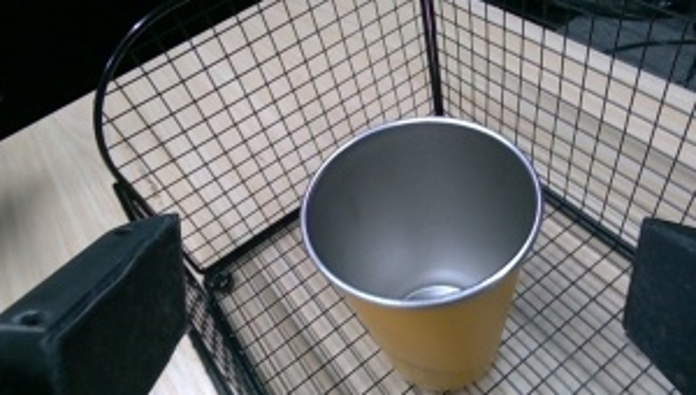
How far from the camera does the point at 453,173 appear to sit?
220mm

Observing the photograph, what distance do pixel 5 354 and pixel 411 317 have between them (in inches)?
4.77

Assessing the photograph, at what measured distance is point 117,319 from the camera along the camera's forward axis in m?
0.069

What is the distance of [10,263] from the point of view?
376 mm

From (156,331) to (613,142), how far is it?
0.324m

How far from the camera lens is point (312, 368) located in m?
0.273

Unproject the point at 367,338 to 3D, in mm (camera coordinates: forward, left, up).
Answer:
(278, -11, -78)

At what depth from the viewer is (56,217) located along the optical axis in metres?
0.399

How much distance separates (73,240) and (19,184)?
0.107 m

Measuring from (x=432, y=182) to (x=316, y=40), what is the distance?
0.303 metres

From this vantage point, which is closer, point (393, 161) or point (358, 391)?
point (393, 161)

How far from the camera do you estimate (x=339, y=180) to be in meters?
0.208

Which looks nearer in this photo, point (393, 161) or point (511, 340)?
point (393, 161)

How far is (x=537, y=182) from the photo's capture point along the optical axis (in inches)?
6.71

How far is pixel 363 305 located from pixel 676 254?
0.327 ft

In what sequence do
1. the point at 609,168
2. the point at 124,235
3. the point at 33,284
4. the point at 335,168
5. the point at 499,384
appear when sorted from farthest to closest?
the point at 33,284, the point at 609,168, the point at 499,384, the point at 335,168, the point at 124,235

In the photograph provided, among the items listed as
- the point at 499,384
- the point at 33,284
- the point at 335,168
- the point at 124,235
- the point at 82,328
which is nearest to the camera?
the point at 82,328

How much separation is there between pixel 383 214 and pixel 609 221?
0.467 feet

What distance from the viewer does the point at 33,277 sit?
0.362 m

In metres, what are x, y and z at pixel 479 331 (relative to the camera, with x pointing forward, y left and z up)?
(0.183, -0.048, -0.049)

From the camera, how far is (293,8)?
53.4 cm

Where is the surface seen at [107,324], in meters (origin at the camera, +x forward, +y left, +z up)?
(0.067, 0.032, -0.017)
